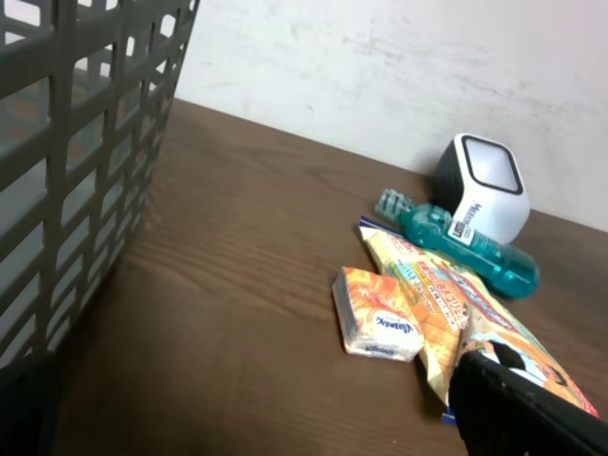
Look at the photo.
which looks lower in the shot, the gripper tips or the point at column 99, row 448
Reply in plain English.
The point at column 99, row 448 is lower in the shot.
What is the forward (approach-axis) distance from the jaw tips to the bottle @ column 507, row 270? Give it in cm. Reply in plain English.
Projected onto the approach axis, the distance from the fingertips to the bottle @ column 507, row 270 comes to 27.7 centimeters.
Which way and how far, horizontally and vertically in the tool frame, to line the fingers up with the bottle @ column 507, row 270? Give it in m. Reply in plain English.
The sideways and vertical offset from the gripper's axis to the bottle @ column 507, row 270 is 0.253 meters right and 0.144 meters down.
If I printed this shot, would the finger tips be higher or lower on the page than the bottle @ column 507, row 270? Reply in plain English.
In the shot, the finger tips appear lower than the bottle @ column 507, row 270.
